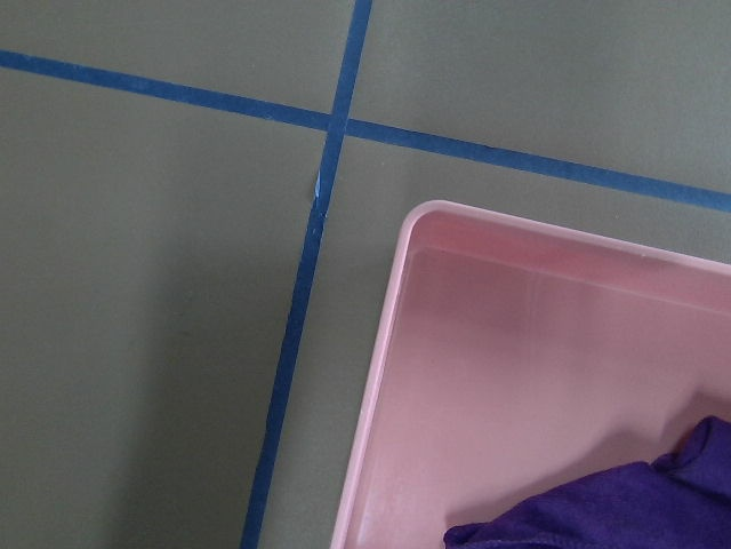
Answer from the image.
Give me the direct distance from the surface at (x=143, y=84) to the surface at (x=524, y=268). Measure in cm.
24.8 centimeters

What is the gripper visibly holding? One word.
Nothing

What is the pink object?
A plastic tray or bin

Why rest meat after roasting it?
Resting lets the juices settle, so less runs out when the meat is cut.

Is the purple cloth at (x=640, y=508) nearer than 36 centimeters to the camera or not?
yes

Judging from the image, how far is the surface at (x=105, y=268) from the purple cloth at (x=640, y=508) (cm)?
32.4 centimeters

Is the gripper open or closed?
Can't tell, no gripper visible

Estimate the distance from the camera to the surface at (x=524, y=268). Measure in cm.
30.2 centimeters

